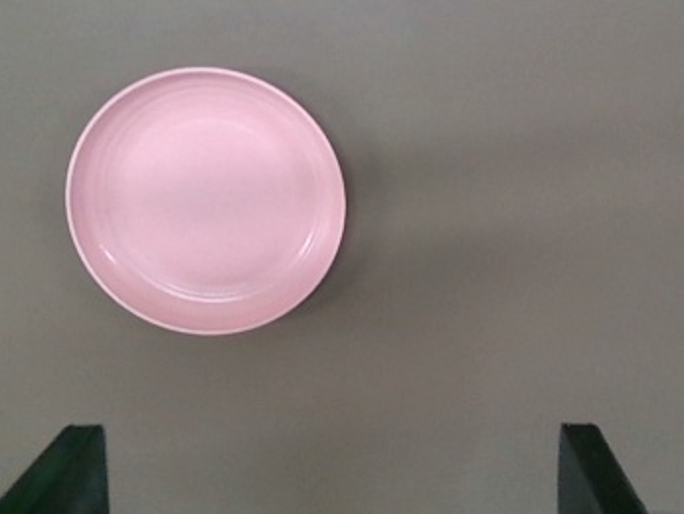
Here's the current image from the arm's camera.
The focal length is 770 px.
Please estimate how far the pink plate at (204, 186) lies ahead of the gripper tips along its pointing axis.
403 mm

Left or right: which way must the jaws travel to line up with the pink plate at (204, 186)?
left

